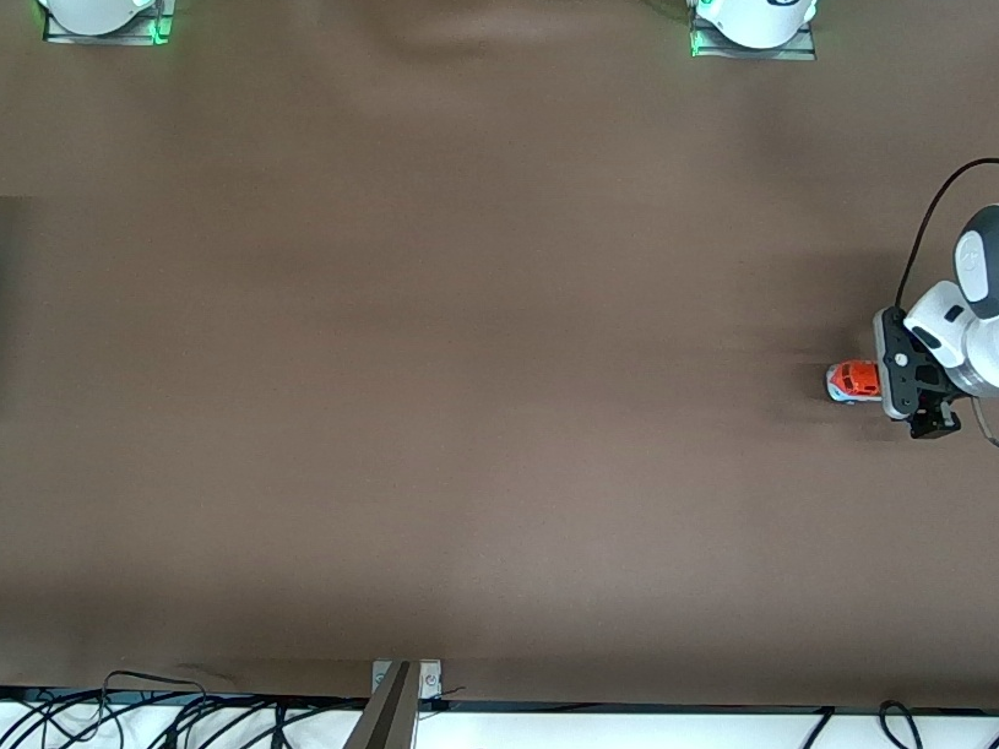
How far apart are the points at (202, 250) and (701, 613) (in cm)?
81.6
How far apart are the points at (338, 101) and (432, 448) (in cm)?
54.7
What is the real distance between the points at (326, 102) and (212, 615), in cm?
74.2
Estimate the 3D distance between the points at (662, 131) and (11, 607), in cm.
109.7
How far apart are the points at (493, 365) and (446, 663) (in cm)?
37.8
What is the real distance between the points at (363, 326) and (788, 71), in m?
0.77
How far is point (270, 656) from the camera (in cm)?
96.8
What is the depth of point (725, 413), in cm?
106.2
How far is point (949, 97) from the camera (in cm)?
121.9
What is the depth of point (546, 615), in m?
0.98
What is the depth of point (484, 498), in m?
1.03
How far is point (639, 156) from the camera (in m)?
1.19
